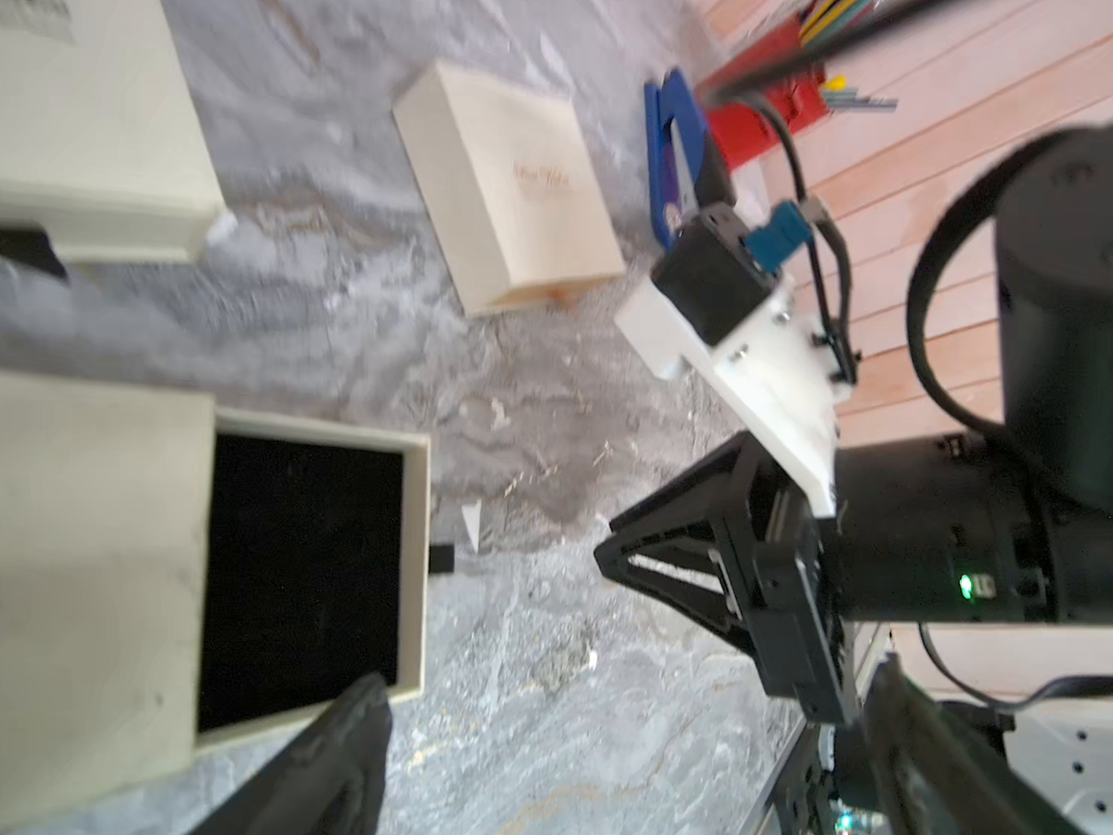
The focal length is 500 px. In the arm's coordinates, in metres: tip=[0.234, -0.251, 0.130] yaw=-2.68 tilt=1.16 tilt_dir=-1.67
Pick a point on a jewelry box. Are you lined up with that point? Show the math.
Jewelry box: at (69, 567)
Spot straight below the gripper: (401, 672)
Gap right in the picture ≈ -0.075 m
Gap up in the picture ≈ 0.020 m
Picture right, in the arm's axes = (cos(yaw), sin(yaw)) = (cos(-2.68), sin(-2.68)) = (-0.895, -0.445)
Picture up, in the arm's axes = (-sin(yaw), cos(yaw)) = (0.445, -0.895)
Move = gap right · picture right + gap up · picture up = -0.075 · (-0.895, -0.445) + 0.020 · (0.445, -0.895) = (0.076, 0.015) m
Target = tip + move = (0.234, -0.251) + (0.076, 0.015) = (0.310, -0.236) m
Distance to move = √(0.076² + 0.015²) = 0.077 m
Lined up (within 0.02 m)? 0.077 ≥ 0.02, so no
